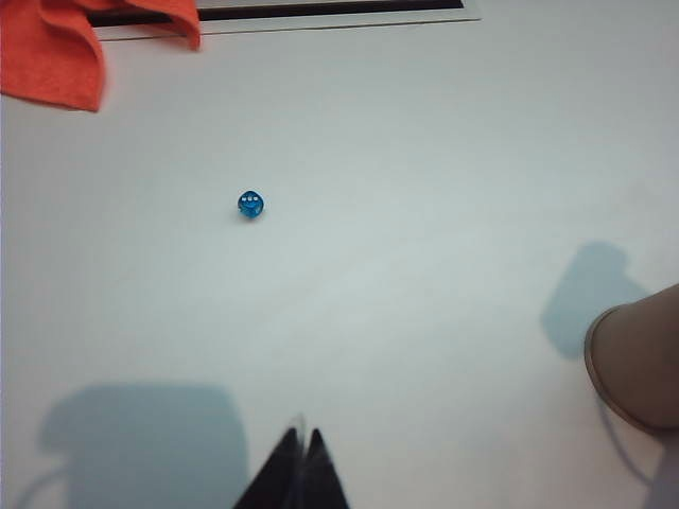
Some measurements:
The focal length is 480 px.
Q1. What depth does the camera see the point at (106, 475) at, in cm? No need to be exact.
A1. Approximately 22 cm.

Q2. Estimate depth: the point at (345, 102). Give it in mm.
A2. Its depth is about 341 mm.

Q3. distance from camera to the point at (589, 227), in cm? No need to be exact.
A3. I'd say 32 cm.

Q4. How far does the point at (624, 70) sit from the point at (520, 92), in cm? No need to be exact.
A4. My estimate is 10 cm.

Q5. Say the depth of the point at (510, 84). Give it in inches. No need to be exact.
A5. It's roughly 15 in from the lens.

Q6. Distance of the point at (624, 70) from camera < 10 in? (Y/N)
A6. N

